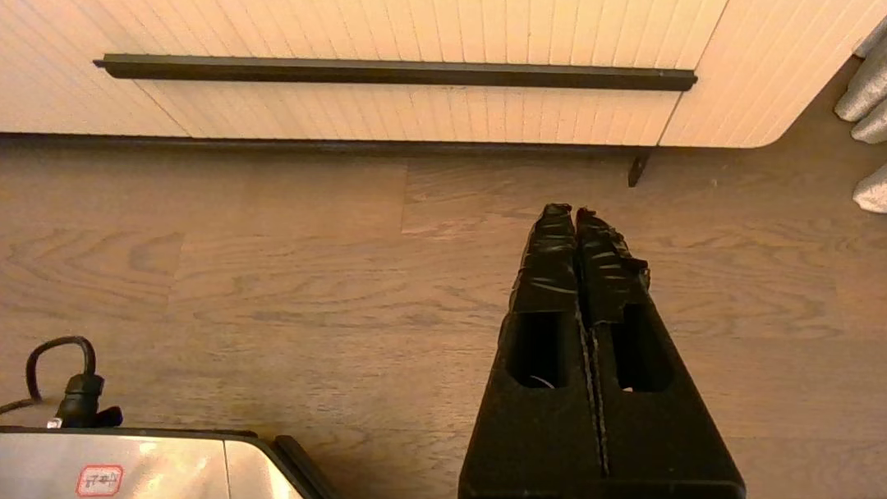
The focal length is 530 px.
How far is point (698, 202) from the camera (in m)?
0.779
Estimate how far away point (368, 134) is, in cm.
65.8
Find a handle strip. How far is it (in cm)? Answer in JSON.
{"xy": [394, 71], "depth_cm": 52.2}
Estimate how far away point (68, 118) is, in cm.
63.0
